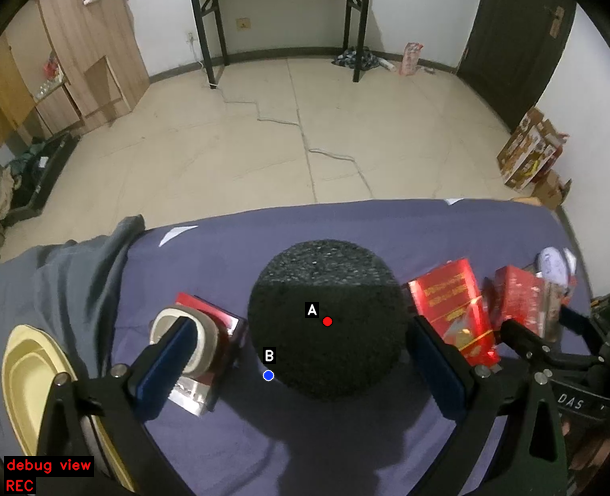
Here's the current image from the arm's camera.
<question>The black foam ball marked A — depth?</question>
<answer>0.096 metres</answer>
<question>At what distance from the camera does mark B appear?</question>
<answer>0.170 metres</answer>
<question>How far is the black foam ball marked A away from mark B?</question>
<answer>0.107 metres</answer>
